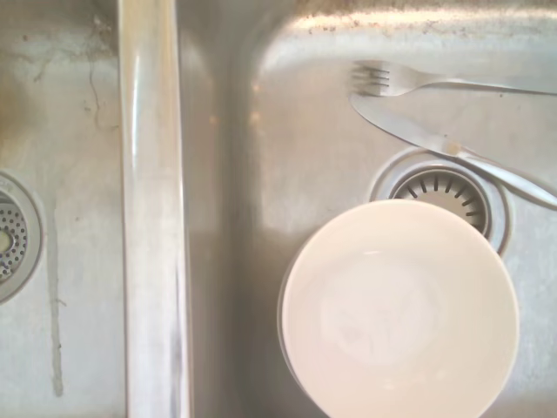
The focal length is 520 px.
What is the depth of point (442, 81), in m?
0.45
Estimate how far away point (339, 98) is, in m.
0.45
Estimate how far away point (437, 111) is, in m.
0.45
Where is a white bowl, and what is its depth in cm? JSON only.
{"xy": [400, 308], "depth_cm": 36.9}
